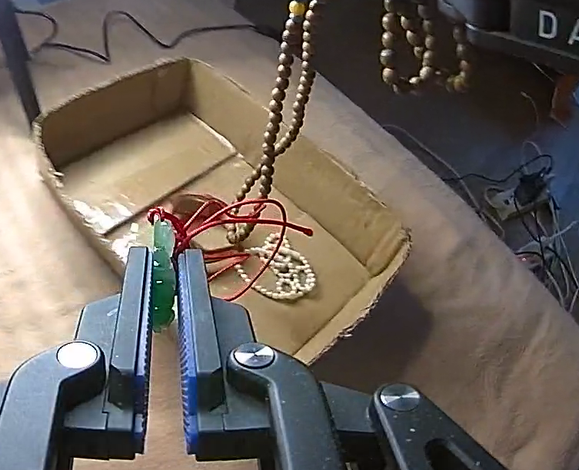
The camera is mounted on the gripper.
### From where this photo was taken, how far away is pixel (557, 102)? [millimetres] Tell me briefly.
The estimated depth of pixel (557, 102) from the camera is 1327 millimetres.

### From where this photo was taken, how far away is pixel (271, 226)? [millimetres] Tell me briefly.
The estimated depth of pixel (271, 226) from the camera is 387 millimetres.

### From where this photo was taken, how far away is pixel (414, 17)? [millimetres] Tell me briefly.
The estimated depth of pixel (414, 17) from the camera is 146 millimetres.

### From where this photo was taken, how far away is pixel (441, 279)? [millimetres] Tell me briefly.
The estimated depth of pixel (441, 279) from the camera is 416 millimetres.

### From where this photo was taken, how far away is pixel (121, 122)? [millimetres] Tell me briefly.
The estimated depth of pixel (121, 122) from the camera is 385 millimetres.

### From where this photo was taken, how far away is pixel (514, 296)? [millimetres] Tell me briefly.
The estimated depth of pixel (514, 296) from the camera is 431 millimetres.

